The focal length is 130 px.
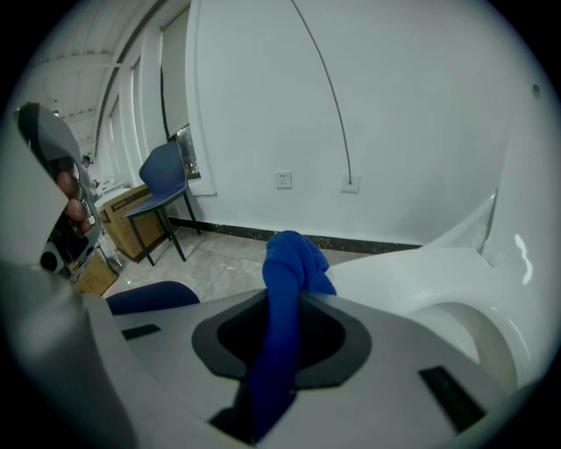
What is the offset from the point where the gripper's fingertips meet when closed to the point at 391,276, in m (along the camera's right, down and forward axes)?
(0.127, 0.002, 0.010)

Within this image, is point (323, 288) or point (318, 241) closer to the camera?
point (323, 288)

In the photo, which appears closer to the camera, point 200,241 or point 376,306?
point 376,306

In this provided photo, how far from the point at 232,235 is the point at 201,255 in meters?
0.282

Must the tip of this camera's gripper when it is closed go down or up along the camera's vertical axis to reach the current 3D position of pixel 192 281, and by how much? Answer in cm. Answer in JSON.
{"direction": "down", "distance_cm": 25.9}

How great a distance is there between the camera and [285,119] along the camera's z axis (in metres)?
0.531

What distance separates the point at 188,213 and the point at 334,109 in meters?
1.386

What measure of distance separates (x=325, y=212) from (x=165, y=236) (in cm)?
142.5

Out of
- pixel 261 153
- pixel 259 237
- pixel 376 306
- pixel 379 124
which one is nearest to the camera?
pixel 376 306

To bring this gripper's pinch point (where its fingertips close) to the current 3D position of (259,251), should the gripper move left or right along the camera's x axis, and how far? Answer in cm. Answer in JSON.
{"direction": "left", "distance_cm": 13.7}

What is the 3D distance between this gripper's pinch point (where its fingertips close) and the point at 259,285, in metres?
0.560

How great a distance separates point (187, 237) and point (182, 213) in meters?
0.293

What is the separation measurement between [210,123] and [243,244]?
0.828 metres

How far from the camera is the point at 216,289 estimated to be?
589 millimetres

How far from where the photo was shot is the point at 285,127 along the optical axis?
0.551 metres

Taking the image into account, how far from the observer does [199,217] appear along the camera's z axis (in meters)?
1.090

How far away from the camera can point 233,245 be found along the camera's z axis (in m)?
0.890

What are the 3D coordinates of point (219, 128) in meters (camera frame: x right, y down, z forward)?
(-0.379, -0.590, 0.644)

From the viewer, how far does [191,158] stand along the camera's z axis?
2.691 ft

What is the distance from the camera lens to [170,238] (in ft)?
3.453

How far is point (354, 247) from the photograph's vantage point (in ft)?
2.347

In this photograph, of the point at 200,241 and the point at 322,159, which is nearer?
the point at 322,159

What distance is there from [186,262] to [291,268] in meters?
0.967

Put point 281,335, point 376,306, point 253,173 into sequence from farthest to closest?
point 253,173, point 376,306, point 281,335

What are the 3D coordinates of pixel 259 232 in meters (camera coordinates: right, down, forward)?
(-0.156, 0.044, 0.897)

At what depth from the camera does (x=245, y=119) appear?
581 mm

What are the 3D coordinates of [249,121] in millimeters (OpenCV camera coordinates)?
(-176, -557, 582)
